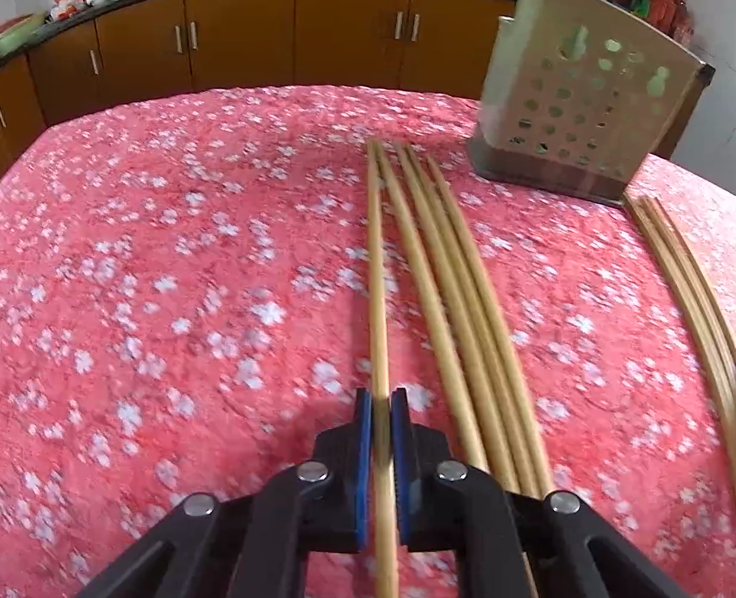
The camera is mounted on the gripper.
From where the picture was taken, the perforated holder at (578, 102) is about 17 cm away.
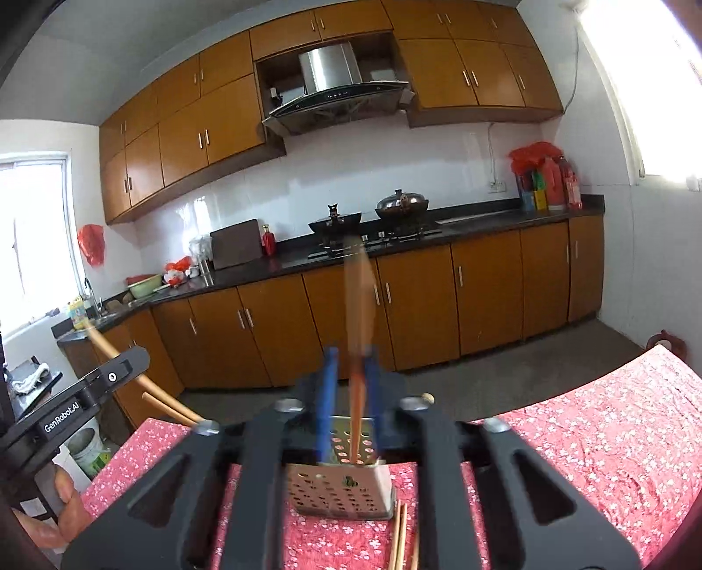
From where the picture was taken, the spot at (382, 169) is about 168 cm away.
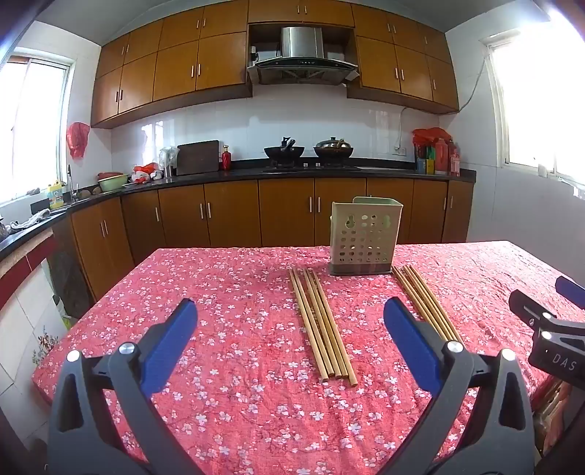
From where the picture was taken, the spot at (384, 213) is about 37 cm away.
